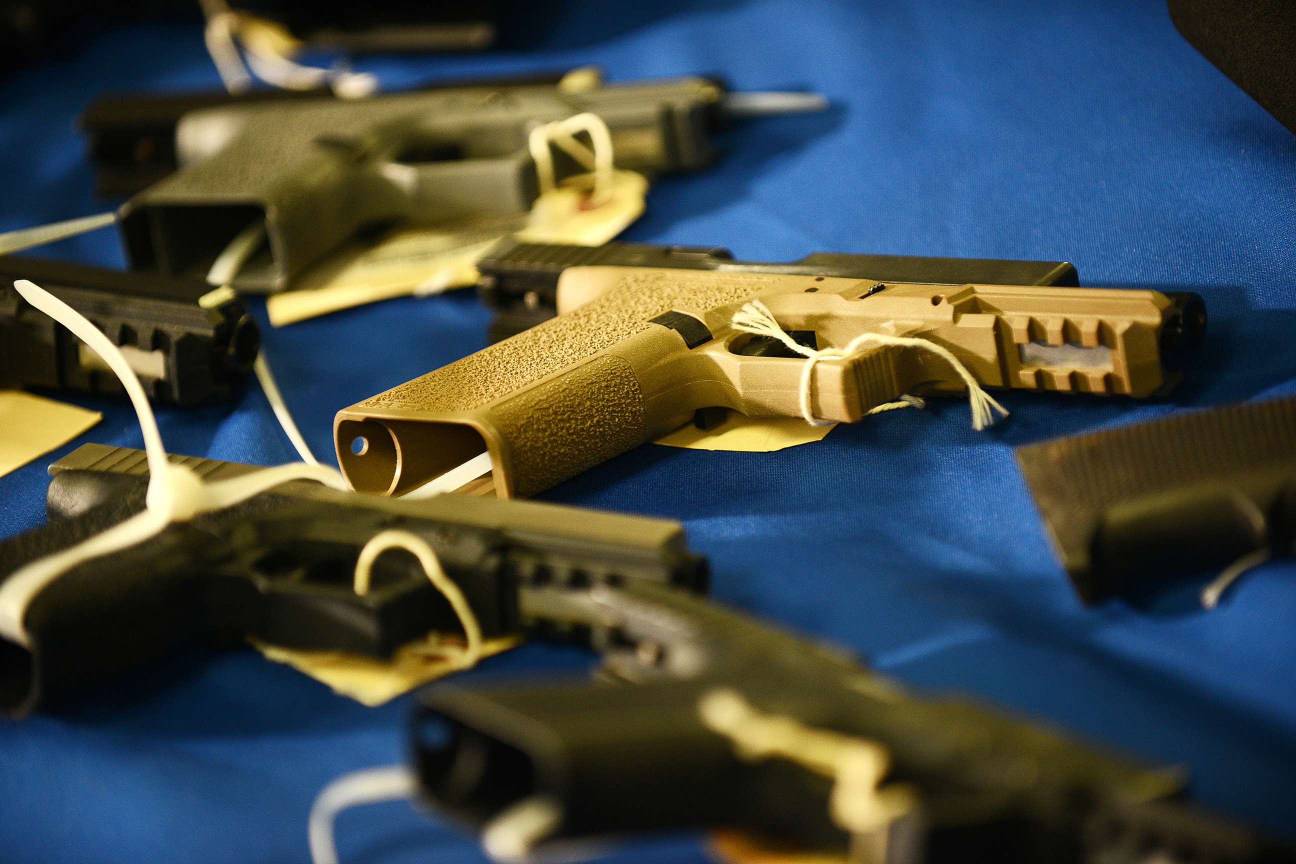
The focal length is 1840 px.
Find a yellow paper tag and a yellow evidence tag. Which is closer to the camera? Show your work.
Yellow paper tag: pixel (452, 249), depth ≈ 54.8 cm
Yellow evidence tag: pixel (381, 672), depth ≈ 35.8 cm
Depths: 35.8 < 54.8
Closer: yellow evidence tag
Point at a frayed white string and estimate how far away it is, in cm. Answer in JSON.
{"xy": [771, 329], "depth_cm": 42.4}
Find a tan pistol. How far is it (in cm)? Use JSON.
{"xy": [709, 364], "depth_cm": 42.3}
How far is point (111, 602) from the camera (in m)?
0.353
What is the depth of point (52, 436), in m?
0.469
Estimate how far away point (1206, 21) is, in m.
0.477
